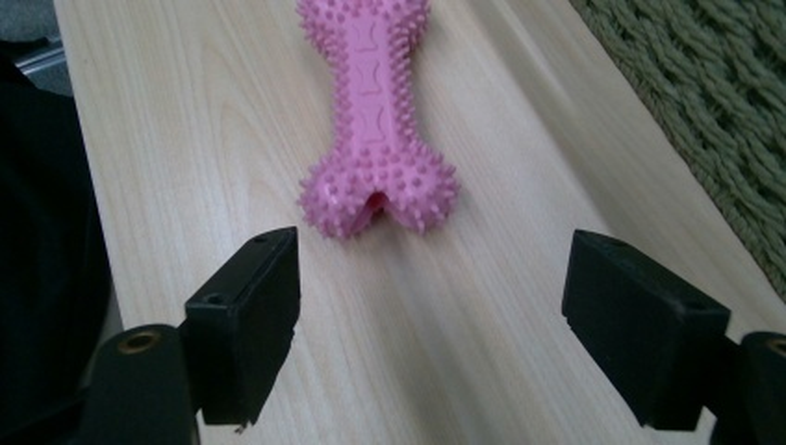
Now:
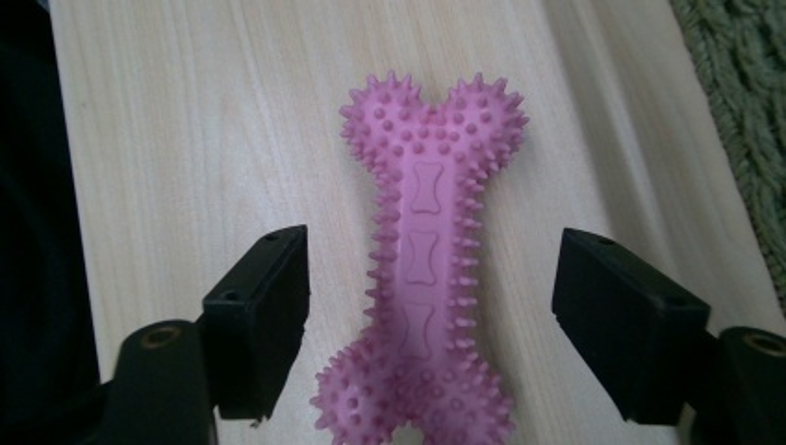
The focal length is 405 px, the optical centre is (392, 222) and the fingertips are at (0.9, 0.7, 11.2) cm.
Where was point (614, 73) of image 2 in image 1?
out of view
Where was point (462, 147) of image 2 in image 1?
[387, 7]
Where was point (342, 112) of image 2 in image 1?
[297, 7]
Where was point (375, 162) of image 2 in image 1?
[325, 31]
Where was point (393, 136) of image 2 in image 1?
[336, 9]
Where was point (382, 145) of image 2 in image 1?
[329, 17]
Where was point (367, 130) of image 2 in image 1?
[316, 9]
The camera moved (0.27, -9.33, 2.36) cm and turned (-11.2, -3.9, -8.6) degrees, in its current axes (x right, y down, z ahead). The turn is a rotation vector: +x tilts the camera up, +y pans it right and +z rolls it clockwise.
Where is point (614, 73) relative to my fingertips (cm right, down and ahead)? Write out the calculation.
Match in image 1: out of view, so can't triangulate
Depth ≈ 14.5 cm
Right of the camera = (x − centre x) × depth ÷ focal length = (614 − 392) × 14.5 ÷ 405 = 7.9 cm
Down from the camera = (y − centre y) × depth ÷ focal length = (73 − 222) × 14.5 ÷ 405 = -5.3 cm
From the fingertips = (right, down, depth) − fingertips = (7.9, -5.3, 14.5) − (0.9, 0.7, 11.2) = (7.0, -6.0, 3.3) cm
Would the fingertips close on that exact spot? no
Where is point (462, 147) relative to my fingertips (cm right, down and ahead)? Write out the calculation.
Match in image 1: (387, 7)
Lens distortion: small
Corrected for the turn = (387, 7) rotated by (11.2, 3.9, 8.6) degrees = (459, -105)
Parallax in y = -105 − 147 = -252 px
Pixels from centre = -105 − 222 = -327 px
Depth = (focal length × move down − pixels from centre × move ahead) ÷ parallax = (405 × (-9.33) − (-327) × 2.36) ÷ (-252) = (-3778.65 − (-771.72)) ÷ (-252) = -3006.93 ÷ (-252) = 11.9 cm
Right of the camera = (x − centre x) × depth ÷ focal length = (462 − 392) × 11.9 ÷ 405 = 2.1 cm
Down from the camera = (y − centre y) × depth ÷ focal length = (147 − 222) × 11.9 ÷ 405 = -2.2 cm
From the fingertips = (right, down, depth) − fingertips = (2.1, -2.2, 11.9) − (0.9, 0.7, 11.2) = (1.2, -2.9, 0.7) cm
Would the fingertips close on that exact spot? no
